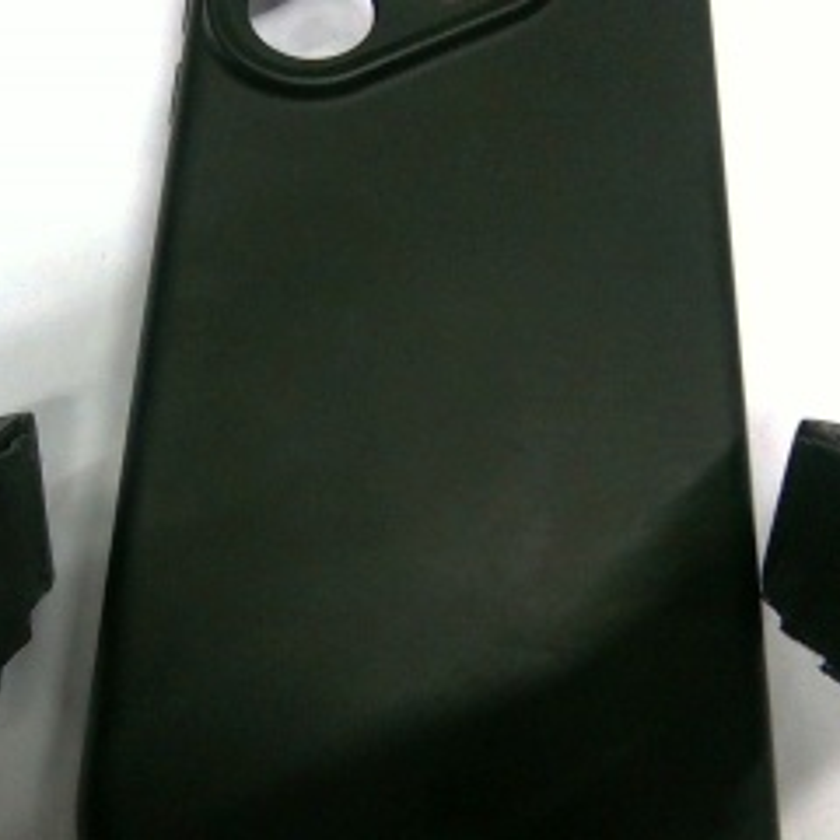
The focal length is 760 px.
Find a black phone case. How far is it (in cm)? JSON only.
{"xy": [432, 645], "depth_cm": 8.7}
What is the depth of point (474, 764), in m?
0.084
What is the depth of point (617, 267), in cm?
9.7
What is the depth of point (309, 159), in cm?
11.6
